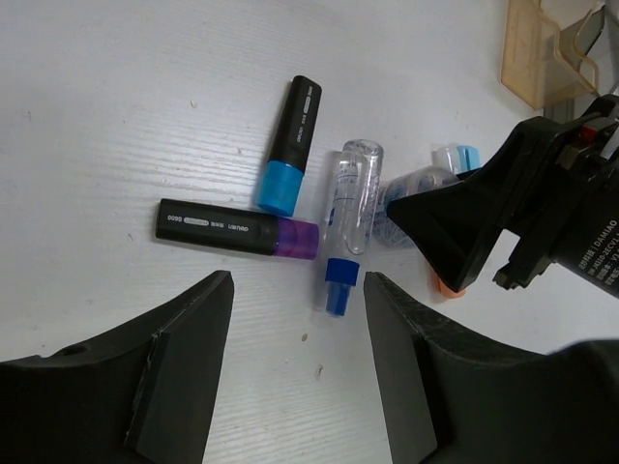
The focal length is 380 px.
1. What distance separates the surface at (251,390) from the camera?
roughly 244 millimetres
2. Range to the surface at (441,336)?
roughly 82 millimetres
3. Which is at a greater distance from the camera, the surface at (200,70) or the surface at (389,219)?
the surface at (389,219)
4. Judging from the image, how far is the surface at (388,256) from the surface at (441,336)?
roughly 234 millimetres
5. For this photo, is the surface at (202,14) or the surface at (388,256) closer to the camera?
the surface at (202,14)
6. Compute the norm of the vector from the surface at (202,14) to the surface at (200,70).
roughly 40 millimetres
